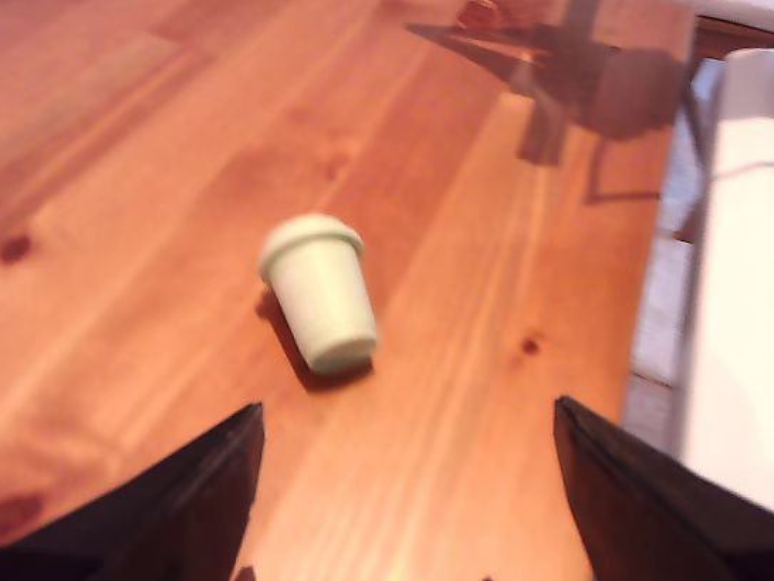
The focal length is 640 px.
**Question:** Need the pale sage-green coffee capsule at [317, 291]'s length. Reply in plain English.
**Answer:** Physically, the pale sage-green coffee capsule at [317, 291] is about 53 mm in length.

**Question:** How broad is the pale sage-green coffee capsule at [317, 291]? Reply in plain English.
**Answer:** In reality, the pale sage-green coffee capsule at [317, 291] is 29 mm wide.

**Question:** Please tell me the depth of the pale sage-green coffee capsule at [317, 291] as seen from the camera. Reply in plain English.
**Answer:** Measured from the camera, the pale sage-green coffee capsule at [317, 291] is 202 mm away.

